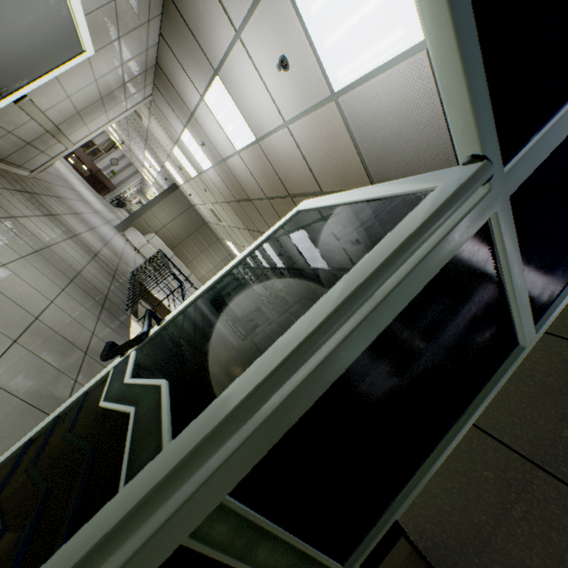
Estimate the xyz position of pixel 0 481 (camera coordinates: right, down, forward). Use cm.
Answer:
(-108, 75, 108)

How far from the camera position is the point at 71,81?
400 cm

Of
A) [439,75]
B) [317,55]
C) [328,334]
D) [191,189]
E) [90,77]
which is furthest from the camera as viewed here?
[191,189]

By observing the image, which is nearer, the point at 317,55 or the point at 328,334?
the point at 328,334

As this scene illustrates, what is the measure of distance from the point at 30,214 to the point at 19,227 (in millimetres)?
975

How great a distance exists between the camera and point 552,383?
1005 mm

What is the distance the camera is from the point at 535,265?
3.43 feet

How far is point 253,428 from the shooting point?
0.61 meters

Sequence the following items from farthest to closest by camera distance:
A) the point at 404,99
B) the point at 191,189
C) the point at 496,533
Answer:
the point at 191,189 > the point at 404,99 > the point at 496,533

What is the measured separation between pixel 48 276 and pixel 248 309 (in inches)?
136

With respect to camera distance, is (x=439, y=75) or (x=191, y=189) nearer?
(x=439, y=75)

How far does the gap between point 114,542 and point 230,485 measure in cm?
22

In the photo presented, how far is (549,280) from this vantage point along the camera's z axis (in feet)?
3.69

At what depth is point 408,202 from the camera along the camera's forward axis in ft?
2.78

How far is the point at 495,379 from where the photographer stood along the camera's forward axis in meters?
1.08

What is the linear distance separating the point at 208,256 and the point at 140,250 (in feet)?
10.5

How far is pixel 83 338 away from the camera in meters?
2.86

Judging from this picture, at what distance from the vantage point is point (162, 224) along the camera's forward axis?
43.1 ft

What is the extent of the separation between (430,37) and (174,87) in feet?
20.5

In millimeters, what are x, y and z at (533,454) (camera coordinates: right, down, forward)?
(789, 540, 897)

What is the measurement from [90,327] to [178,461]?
10.8ft

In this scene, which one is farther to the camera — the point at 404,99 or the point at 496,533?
the point at 404,99

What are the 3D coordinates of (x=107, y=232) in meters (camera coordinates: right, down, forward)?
(-6.01, -1.77, 9.69)
